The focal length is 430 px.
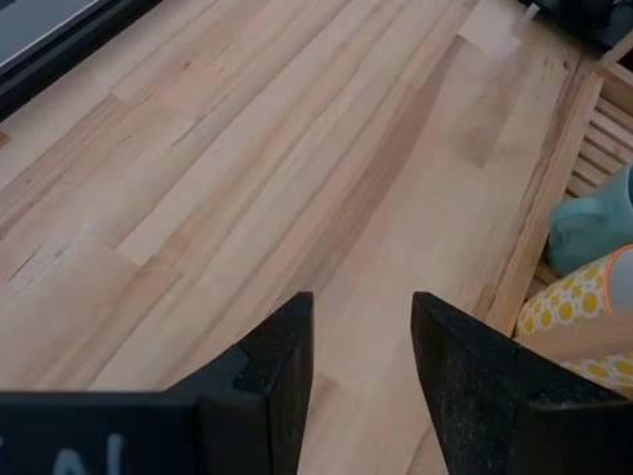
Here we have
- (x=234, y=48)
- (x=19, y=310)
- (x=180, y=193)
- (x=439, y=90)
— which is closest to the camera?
(x=19, y=310)

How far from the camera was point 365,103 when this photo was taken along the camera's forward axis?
405 mm

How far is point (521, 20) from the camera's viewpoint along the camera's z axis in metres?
0.507

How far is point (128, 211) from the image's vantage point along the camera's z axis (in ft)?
1.045

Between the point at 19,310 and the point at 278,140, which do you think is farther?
the point at 278,140

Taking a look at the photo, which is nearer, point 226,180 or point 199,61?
point 226,180

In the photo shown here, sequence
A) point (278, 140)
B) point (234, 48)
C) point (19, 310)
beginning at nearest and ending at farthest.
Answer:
point (19, 310) < point (278, 140) < point (234, 48)

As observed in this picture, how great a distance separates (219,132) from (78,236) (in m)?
0.135

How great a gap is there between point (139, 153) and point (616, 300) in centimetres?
35.5

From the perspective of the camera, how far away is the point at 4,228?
0.974 feet

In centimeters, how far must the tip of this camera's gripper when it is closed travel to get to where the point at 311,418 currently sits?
20.6

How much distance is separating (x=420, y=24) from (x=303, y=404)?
47.8 cm

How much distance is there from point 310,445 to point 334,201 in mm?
185

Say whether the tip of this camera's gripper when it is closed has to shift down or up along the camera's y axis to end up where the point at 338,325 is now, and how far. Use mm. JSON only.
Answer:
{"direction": "down", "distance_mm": 45}

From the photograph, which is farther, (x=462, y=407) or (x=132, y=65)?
(x=132, y=65)

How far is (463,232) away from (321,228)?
0.128 meters

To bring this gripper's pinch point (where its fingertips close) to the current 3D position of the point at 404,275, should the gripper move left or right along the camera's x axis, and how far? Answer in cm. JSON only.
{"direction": "right", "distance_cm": 5.7}

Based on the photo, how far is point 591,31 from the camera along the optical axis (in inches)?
19.23

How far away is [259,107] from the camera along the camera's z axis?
378 mm

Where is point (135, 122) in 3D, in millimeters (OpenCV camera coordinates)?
(-146, -93, 349)

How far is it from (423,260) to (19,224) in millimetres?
300

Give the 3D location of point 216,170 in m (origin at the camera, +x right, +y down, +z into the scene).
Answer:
(-0.080, -0.053, 0.346)

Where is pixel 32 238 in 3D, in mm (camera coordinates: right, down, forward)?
(-195, 0, 298)

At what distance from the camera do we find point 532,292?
0.353 metres

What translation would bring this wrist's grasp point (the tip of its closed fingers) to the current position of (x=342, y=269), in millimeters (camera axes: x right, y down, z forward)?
(6, 5, 224)

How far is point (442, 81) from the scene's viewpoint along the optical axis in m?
0.437

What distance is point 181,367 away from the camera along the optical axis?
11.17 inches
